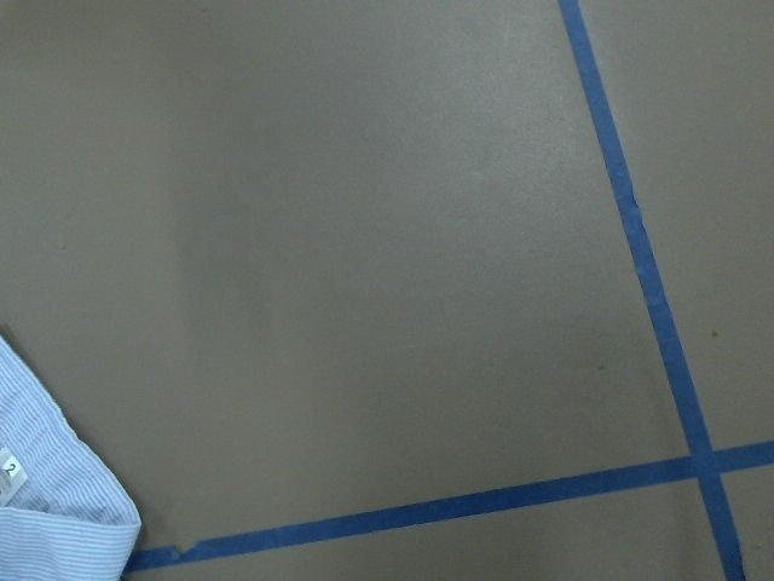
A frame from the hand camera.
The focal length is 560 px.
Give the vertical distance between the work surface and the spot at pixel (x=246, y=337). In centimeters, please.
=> 0.0 cm
